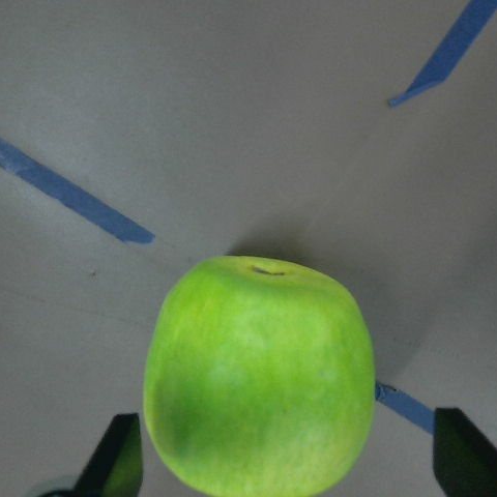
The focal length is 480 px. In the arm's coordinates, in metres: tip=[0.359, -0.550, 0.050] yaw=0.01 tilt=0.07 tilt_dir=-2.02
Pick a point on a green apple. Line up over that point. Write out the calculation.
Green apple: at (259, 401)
Going straight down, the gripper lands at: (284, 421)
Error right in the picture ~ -0.008 m
Error up in the picture ~ 0.018 m
Picture right, in the arm's axes = (cos(yaw), sin(yaw)) = (cos(0.01), sin(0.01)) = (1.000, 0.010)
Picture up, in the arm's axes = (-sin(yaw), cos(yaw)) = (-0.010, 1.000)
Move = error right * picture right + error up * picture up = -0.008 * (1.000, 0.010) + 0.018 * (-0.010, 1.000) = (-0.008, 0.018) m
Goal = tip + move = (0.359, -0.550) + (-0.008, 0.018) = (0.351, -0.532) m
Distance to move = sqrt((-0.008)**2 + 0.018**2) = 0.01970 m
Lined up before moving (within 0.02 m)? 0.01970 < 0.02, so yes
